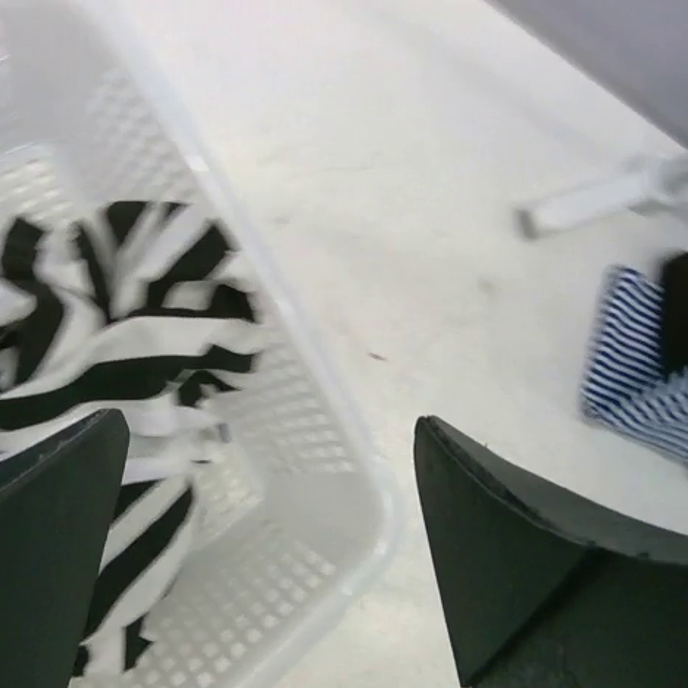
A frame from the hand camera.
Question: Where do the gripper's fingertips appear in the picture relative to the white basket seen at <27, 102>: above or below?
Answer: below

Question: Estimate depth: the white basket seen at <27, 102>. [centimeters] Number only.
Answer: 32.0

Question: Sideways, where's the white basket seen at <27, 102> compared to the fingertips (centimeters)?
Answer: left: 14.3

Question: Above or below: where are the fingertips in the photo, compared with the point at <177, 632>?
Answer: above

